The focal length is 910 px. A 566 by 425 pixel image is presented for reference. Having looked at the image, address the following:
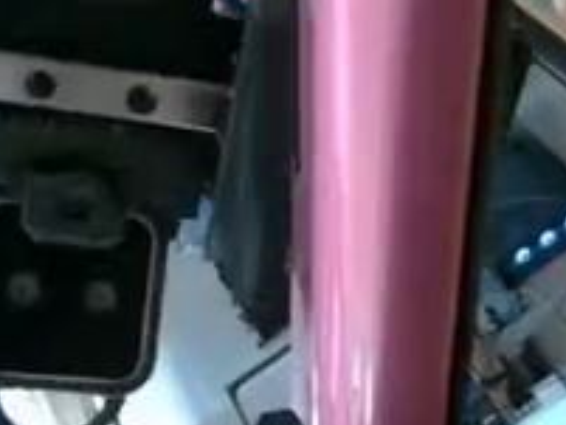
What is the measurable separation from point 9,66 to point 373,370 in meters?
0.137

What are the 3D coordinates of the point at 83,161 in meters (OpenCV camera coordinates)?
(-0.044, -0.011, 0.202)

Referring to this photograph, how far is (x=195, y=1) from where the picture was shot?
198 mm

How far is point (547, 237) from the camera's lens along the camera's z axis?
395.8 centimetres

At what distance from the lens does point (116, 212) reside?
0.683 feet

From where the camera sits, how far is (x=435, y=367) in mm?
74

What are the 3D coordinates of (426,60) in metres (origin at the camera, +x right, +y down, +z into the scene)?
(0.010, -0.011, 0.067)

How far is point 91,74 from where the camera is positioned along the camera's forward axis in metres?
0.194

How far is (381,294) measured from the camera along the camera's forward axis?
7.3 centimetres

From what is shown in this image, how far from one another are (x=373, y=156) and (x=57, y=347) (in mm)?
161

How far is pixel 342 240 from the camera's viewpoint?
0.075m

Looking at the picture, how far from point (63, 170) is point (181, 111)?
1.15 inches

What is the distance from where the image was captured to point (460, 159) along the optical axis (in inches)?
2.73

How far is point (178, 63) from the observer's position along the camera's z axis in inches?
7.84

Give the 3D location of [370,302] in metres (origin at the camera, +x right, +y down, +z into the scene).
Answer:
(0.007, 0.007, 0.074)
